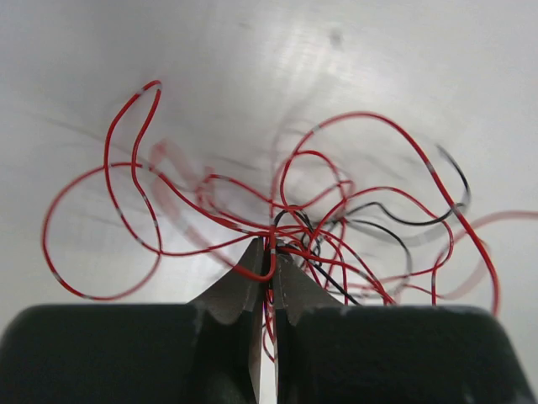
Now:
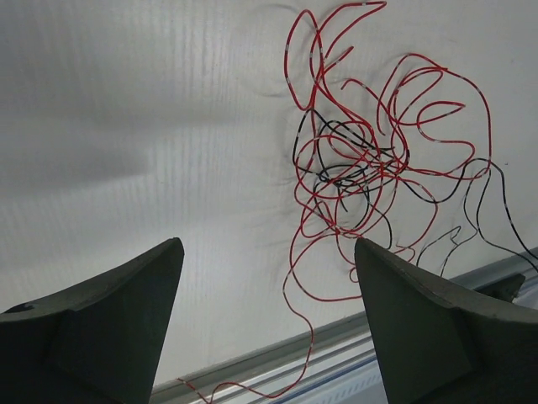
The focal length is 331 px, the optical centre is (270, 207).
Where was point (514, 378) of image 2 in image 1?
on the gripper
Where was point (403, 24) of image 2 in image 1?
out of view
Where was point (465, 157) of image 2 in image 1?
out of view
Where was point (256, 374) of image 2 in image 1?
out of view
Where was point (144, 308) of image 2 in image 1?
on the gripper
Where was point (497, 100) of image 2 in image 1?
out of view
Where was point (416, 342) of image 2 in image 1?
on the gripper
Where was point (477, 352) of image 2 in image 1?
on the gripper
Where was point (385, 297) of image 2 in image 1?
on the gripper
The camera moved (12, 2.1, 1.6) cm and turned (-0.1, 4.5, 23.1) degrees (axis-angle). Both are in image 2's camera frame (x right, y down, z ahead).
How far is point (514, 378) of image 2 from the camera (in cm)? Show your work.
Same point in image 1: it moves with the camera, so can't triangulate
Estimated depth ≈ 5.6 cm
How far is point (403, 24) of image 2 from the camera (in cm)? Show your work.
Same point in image 1: out of view, so can't triangulate
Estimated depth ≈ 20.7 cm
